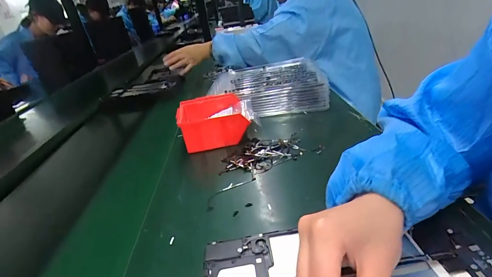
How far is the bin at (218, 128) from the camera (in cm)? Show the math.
Edge pixels: (182, 135), (250, 120)
True size ≈ 14.4 cm
Apparent size = sqrt((250 - 182)^2 + (135 - 120)^2) = 70 px
Focal length ≈ 270 px
Depth = focal length * true size / apparent size = 270 * 14.4 / 70 = 55.5 cm
